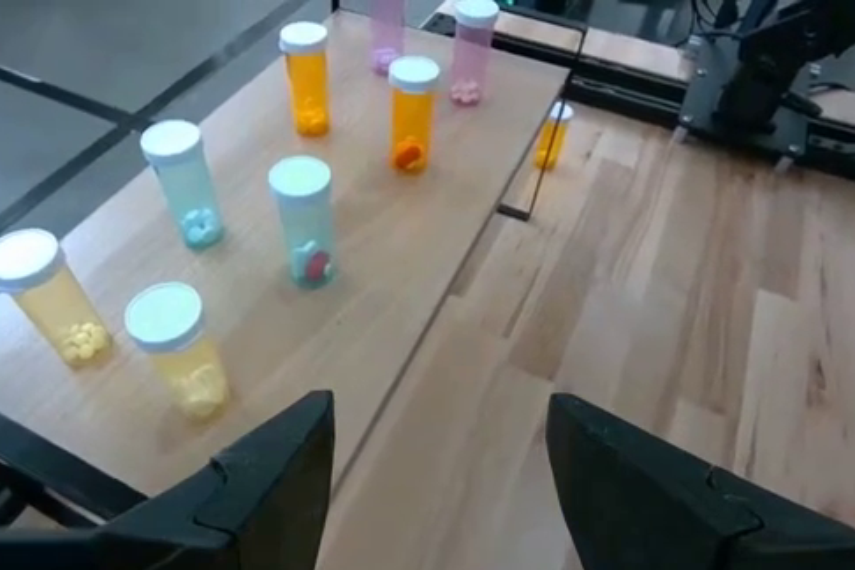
### Wedging a spacer between the pink bottle at (472, 29) and the white cap at (21, 257), should it be placed just right or left of the white cap at (21, 257) in the image?
(1) right
(2) left
(1)

### Suppose a robot labels objects in order along a horizontal pass, and the white cap at (21, 257) gets a later label than the pink bottle at (472, 29). Did it start at the right or left?
(1) left
(2) right
(2)

### With only the camera's flash as light, would the pink bottle at (472, 29) receive less flash light than the white cap at (21, 257)?
(1) no
(2) yes
(2)

### Which side of the photo, bottom or top, should a crop start from so that the pink bottle at (472, 29) disappears before the white cap at (21, 257)?
(1) bottom
(2) top
(2)

